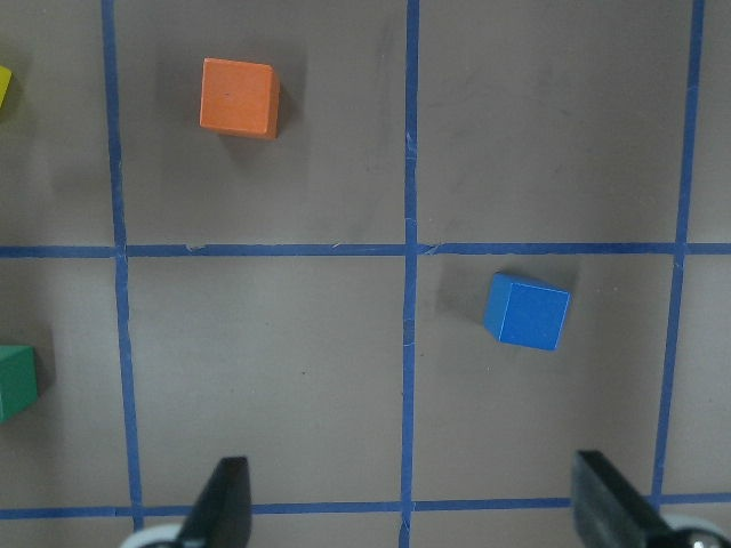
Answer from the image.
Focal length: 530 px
Q: Cropping away the upper part of the picture bit by bit, which of the green block @ (18, 388) or the yellow block @ (6, 73) is the last to remain?
1: the yellow block
2: the green block
A: 2
Q: If someone named the wrong side of the blue block @ (527, 308) for the green block @ (18, 388) from the camera's view, which side would the error say: right or left?
1: right
2: left
A: 1
Q: If the robot pushed the green block @ (18, 388) sideways toward the blue block @ (527, 308), would it push to the left or right, as seen by the camera?
1: left
2: right
A: 2
Q: If you guide a person sharing the camera's view toward the yellow block @ (6, 73) by clock directions, with 12 straight ahead, is it closer to 3 o'clock or 9 o'clock?
1: 9 o'clock
2: 3 o'clock
A: 1
